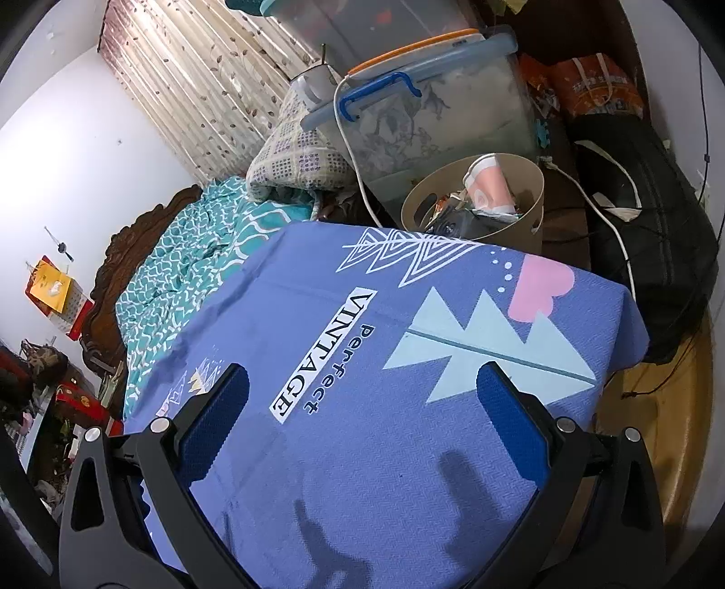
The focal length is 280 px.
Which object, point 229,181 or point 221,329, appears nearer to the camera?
point 221,329

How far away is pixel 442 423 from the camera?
0.169m

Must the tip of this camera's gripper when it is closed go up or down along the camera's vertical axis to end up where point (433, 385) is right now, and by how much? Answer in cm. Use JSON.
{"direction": "down", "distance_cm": 3.3}

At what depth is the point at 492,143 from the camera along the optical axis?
392 mm

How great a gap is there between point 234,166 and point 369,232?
73.67 inches

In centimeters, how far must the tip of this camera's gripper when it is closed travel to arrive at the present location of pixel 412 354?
10.0

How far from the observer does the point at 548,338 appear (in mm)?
160

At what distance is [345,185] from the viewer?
0.671m

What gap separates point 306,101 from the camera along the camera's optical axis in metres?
0.462

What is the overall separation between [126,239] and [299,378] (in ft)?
7.553

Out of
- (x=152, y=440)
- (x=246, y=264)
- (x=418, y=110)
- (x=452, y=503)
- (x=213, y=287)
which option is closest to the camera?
(x=152, y=440)

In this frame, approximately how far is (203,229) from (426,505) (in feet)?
6.172

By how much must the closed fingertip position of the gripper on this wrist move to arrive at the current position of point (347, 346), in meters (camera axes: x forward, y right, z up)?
(0.139, -0.016, -0.018)

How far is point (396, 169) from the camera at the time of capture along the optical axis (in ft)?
1.752

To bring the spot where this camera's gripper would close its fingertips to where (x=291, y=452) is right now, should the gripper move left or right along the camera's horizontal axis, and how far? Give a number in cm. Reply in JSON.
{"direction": "left", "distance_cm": 6.5}

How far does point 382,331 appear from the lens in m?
0.255

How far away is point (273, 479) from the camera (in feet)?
0.660

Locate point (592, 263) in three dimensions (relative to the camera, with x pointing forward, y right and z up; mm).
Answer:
(377, 415, 49)

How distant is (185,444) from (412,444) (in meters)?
0.153

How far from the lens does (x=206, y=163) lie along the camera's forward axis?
186.8 cm

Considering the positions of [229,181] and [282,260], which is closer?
[282,260]

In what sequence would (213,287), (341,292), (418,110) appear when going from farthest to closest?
(213,287), (418,110), (341,292)

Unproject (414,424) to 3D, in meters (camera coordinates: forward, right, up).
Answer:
(0.179, 0.036, -0.095)

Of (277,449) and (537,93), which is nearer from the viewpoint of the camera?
(277,449)

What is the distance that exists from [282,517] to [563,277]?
30.1cm

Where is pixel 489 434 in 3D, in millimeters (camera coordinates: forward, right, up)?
(146, 80, -91)

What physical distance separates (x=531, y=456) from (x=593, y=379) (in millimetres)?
114
